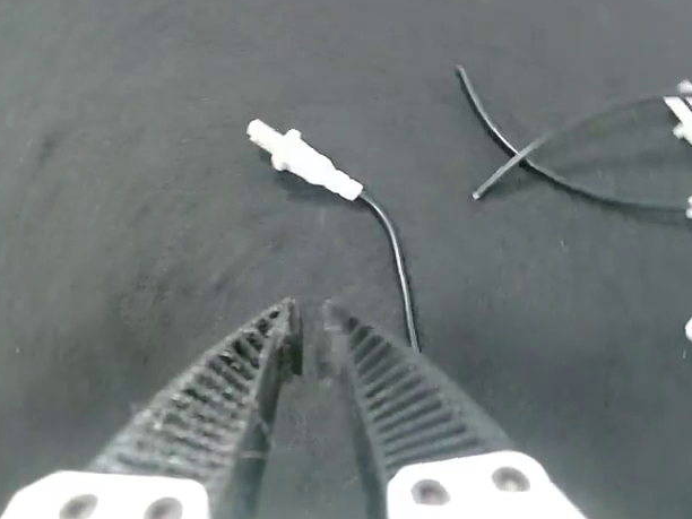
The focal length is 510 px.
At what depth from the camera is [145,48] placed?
0.252 metres

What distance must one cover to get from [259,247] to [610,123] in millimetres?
178

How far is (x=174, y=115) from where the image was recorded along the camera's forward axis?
238mm

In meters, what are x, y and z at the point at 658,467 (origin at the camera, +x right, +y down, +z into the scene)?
(0.117, 0.078, 0.195)

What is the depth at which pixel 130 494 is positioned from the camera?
7.1 centimetres

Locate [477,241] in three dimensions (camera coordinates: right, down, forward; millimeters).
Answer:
(57, -8, 224)

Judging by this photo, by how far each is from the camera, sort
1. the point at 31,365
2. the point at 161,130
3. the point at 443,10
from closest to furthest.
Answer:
the point at 31,365, the point at 161,130, the point at 443,10

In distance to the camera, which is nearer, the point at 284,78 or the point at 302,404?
the point at 302,404

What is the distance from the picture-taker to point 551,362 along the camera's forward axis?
8.14 inches

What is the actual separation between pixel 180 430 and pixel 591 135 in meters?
0.233

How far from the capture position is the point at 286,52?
255 mm

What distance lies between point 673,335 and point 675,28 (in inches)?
6.74

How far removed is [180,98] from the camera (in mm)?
242

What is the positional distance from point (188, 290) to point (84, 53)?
0.136 metres

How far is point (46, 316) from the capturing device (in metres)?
0.203

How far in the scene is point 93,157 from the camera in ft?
0.750

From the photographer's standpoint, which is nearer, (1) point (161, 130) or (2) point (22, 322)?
(2) point (22, 322)

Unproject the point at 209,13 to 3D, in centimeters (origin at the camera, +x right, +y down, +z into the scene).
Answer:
(-7.0, -12.7, 26.2)

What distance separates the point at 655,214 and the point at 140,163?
23.2cm

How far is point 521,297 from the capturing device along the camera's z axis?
8.49 inches

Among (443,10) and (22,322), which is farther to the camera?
(443,10)

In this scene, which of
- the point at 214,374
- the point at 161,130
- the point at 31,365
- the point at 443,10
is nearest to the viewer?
the point at 214,374
